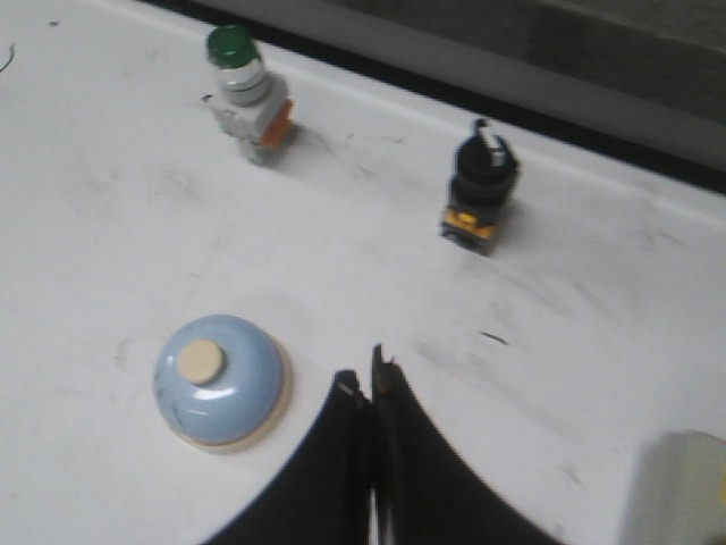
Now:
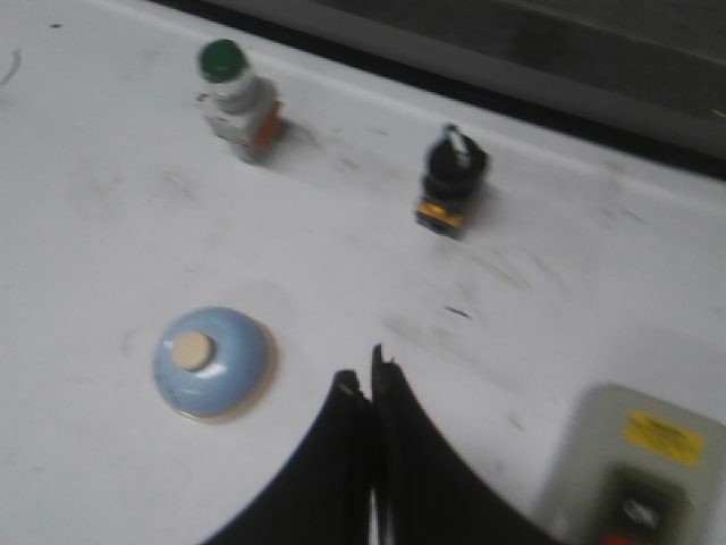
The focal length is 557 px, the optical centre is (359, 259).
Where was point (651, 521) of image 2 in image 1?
out of view
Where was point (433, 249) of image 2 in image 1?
[462, 265]
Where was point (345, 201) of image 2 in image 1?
[367, 211]
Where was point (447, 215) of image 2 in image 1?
[477, 225]
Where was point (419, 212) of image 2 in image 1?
[445, 223]
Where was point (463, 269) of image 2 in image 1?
[494, 288]
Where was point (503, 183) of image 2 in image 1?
[532, 199]
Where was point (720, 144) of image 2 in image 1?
out of view
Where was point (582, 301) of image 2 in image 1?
[626, 329]
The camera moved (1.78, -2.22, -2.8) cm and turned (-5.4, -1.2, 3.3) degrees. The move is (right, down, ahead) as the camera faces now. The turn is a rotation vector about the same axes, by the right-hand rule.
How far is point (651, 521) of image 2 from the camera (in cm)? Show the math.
Same point in image 1: out of view, so can't triangulate
Estimated depth ~ 22.2 cm
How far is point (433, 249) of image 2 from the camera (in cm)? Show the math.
Same point in image 1: (462, 265)
Lens distortion: small
Corrected for the turn = (462, 265) rotated by (5.4, 1.2, -3.3) degrees = (473, 206)
Shift in y = 206 - 249 = -43 px
Pixels from centre = 206 - 259 = -53 px
Depth = (focal length * move down - pixels from centre * move ahead) / shift = (557 * (-2.22) - (-53) * (-2.8)) / (-43) = (-1236.54 - 148.4) / (-43) = -1384.94 / (-43) = 32.2 cm
